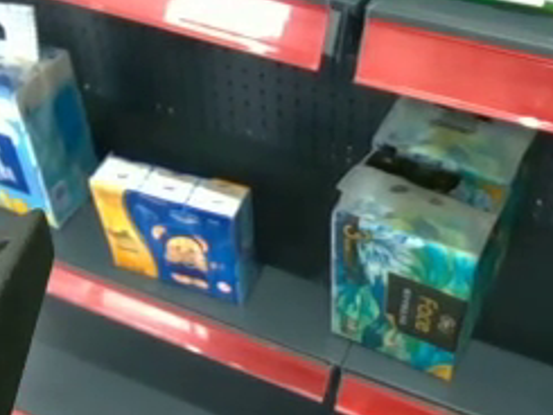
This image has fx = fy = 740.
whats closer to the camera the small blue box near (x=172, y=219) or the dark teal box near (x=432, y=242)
The dark teal box
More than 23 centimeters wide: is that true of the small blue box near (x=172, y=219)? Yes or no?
No
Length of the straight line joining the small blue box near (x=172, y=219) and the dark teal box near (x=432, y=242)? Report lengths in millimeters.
257 millimeters
